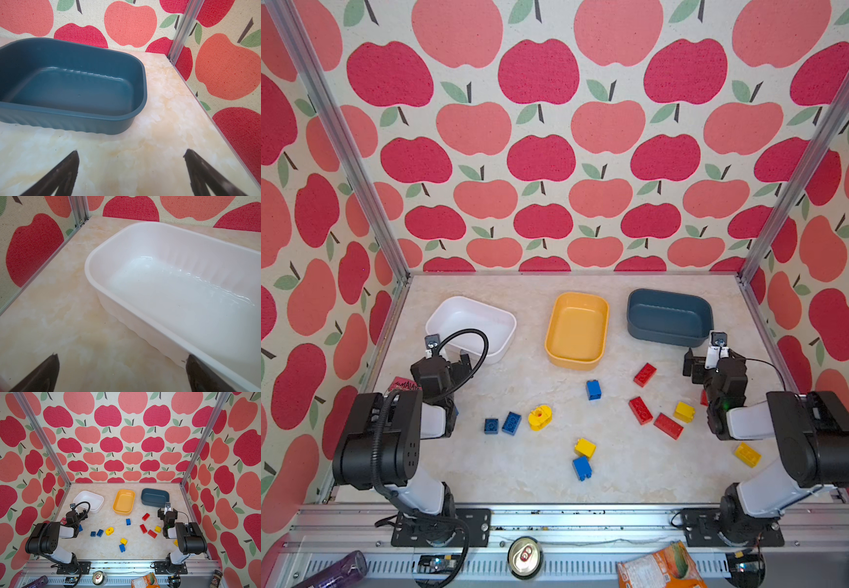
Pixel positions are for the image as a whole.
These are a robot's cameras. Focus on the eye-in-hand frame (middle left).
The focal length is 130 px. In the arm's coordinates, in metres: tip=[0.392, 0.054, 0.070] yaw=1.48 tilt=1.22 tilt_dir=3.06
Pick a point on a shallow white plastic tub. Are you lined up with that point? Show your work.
Shallow white plastic tub: at (201, 251)
Where the gripper would land if lowered vertically: (123, 379)
Error right in the picture ≈ 0.125 m
Error up in the picture ≈ 0.145 m
Picture right, in the arm's axes = (cos(yaw), sin(yaw)) = (cos(1.48), sin(1.48)) = (0.091, 0.996)
Picture up, in the arm's axes = (-sin(yaw), cos(yaw)) = (-0.996, 0.091)
Move = error right * picture right + error up * picture up = 0.125 * (0.091, 0.996) + 0.145 * (-0.996, 0.091) = (-0.133, 0.138) m
New position = tip + move = (0.392, 0.054) + (-0.133, 0.138) = (0.259, 0.192) m
Length of the move = sqrt((-0.133)^2 + 0.138^2) = 0.192 m
Lined up (within 0.02 m)? 0.192 >= 0.02, so no
